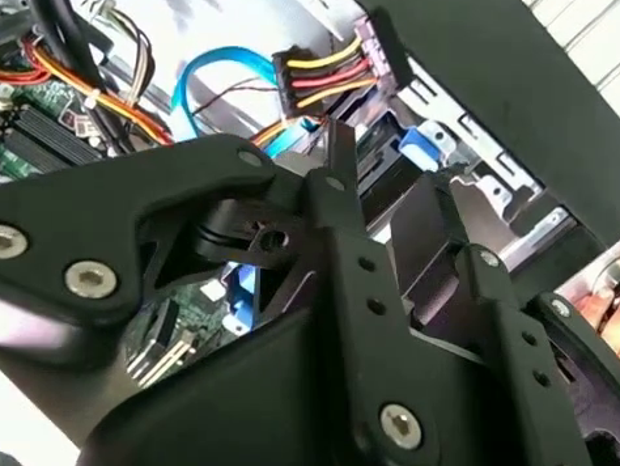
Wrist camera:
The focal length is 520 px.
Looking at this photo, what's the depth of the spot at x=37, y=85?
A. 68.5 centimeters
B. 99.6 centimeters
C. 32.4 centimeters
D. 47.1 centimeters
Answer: C. 32.4 centimeters
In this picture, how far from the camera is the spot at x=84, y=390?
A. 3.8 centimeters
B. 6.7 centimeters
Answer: B. 6.7 centimeters
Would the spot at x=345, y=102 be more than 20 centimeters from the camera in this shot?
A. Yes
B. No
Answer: A. Yes
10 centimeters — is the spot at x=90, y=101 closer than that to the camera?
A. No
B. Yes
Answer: A. No
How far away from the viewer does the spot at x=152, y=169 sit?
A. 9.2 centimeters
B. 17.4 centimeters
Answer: A. 9.2 centimeters
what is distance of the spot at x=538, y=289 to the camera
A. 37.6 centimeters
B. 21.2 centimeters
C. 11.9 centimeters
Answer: B. 21.2 centimeters
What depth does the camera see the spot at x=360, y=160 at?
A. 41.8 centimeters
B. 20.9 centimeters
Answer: B. 20.9 centimeters
